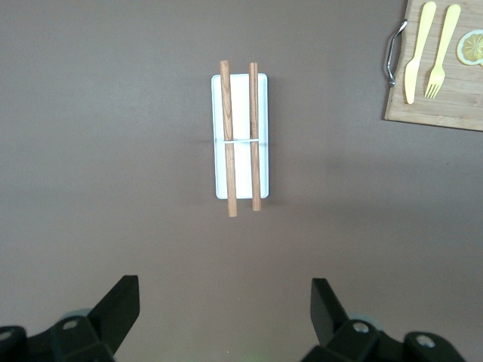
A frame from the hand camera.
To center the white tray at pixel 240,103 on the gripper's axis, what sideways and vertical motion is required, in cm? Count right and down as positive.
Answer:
0.3, -18.0
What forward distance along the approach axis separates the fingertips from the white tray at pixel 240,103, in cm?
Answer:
40.8
